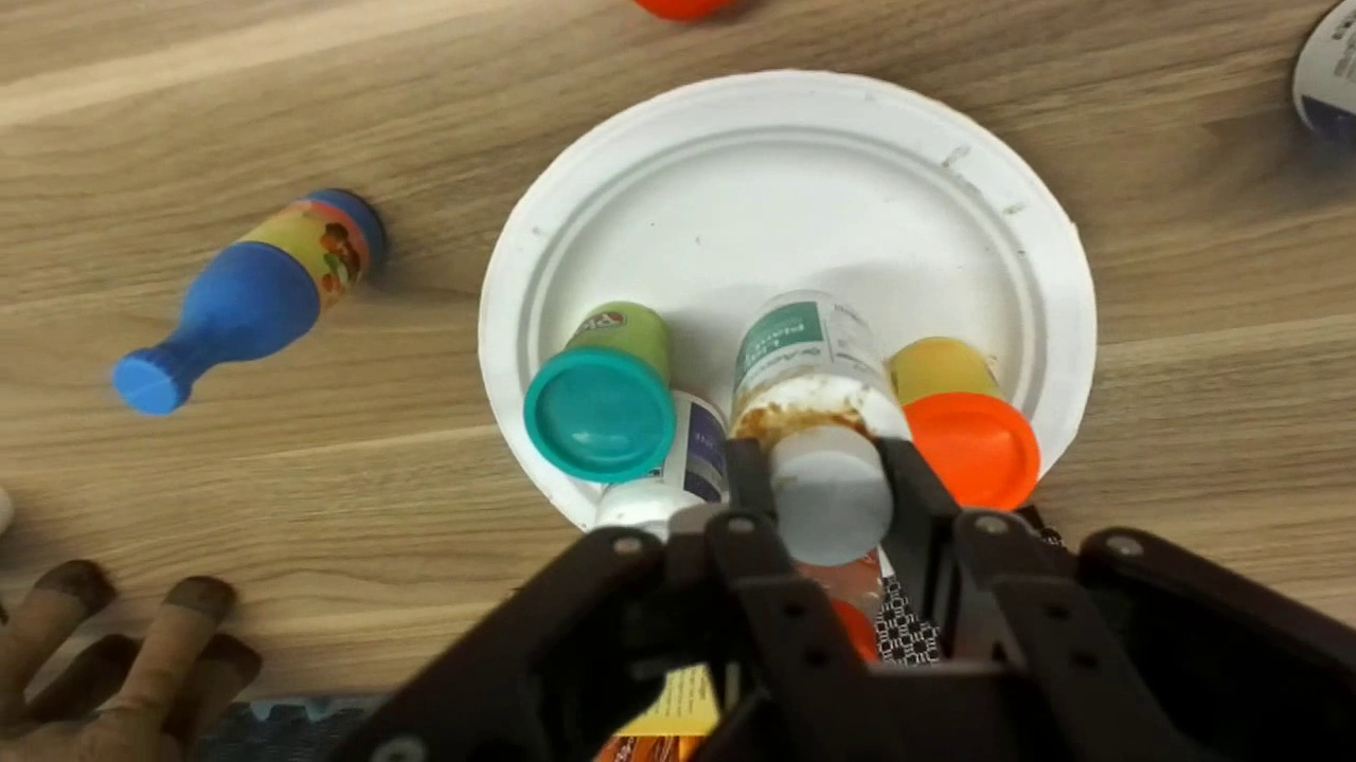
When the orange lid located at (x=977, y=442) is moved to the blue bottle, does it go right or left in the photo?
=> left
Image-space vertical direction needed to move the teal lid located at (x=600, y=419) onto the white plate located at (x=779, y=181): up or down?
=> up
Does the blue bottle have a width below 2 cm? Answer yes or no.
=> No
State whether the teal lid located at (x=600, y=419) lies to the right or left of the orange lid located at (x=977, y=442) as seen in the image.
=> left
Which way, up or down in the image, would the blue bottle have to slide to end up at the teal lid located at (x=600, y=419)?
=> down
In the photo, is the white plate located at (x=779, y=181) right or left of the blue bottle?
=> right
